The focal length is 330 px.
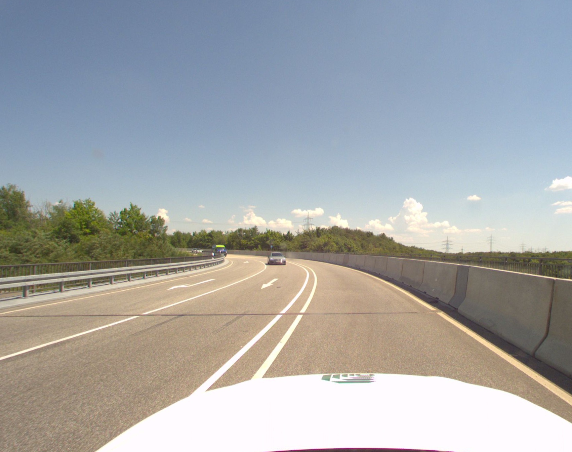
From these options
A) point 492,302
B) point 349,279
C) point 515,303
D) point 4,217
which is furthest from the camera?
point 4,217

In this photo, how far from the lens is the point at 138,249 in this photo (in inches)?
2651

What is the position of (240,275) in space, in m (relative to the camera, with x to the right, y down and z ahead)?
(-2.76, 3.27, 22.19)

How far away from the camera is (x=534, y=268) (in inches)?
361

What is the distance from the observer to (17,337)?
7.02 metres

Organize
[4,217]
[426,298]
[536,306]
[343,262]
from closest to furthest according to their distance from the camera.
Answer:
1. [536,306]
2. [426,298]
3. [343,262]
4. [4,217]

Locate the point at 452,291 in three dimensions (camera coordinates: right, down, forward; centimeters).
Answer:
(470, 180, 838)

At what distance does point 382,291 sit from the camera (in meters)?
12.3

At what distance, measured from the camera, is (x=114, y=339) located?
6545 millimetres

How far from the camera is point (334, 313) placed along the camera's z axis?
26.1 ft

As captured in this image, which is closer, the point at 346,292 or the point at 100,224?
the point at 346,292

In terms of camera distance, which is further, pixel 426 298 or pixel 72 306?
pixel 72 306

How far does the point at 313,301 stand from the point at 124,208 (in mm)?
77231

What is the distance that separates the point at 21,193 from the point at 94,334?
9964 cm

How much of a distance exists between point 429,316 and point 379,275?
508 inches

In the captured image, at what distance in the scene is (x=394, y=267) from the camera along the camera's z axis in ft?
54.8

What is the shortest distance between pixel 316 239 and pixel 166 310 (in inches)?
2472

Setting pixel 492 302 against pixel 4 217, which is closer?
pixel 492 302

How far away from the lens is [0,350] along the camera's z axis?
6.10 meters

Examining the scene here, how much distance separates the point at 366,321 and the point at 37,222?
105m

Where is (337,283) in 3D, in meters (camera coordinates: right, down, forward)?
(2.67, 2.81, 15.93)

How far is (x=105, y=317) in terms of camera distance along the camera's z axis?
8802mm

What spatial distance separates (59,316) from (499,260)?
1421 centimetres
